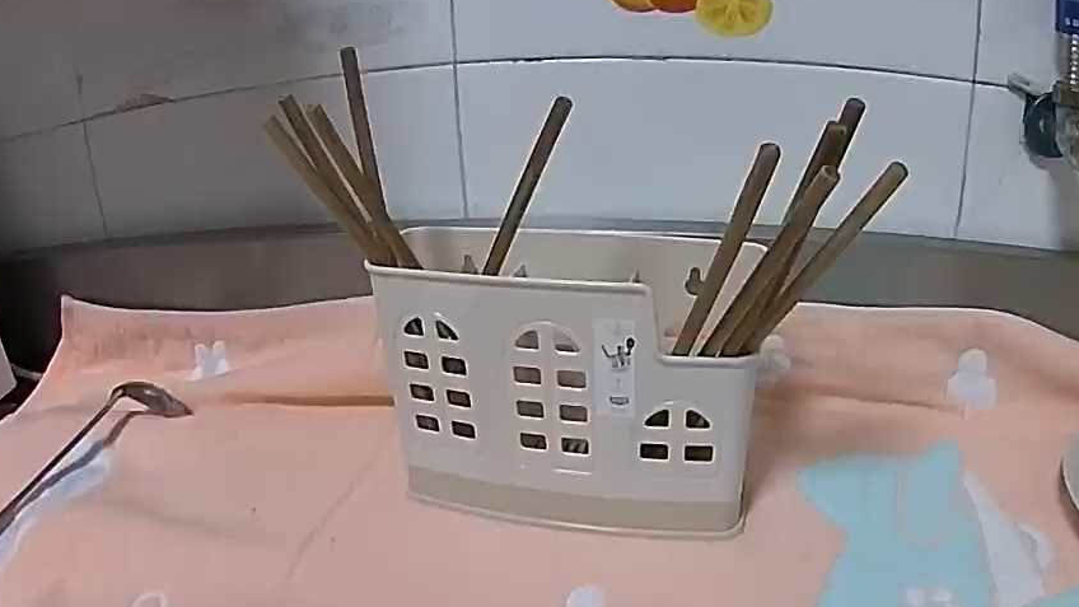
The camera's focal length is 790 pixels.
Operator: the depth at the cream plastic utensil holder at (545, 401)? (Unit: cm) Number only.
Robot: 38.2
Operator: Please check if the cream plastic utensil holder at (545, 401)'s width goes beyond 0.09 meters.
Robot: yes
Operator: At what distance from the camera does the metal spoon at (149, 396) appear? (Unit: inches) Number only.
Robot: 19.3
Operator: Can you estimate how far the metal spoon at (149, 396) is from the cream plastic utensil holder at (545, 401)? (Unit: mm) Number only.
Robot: 316
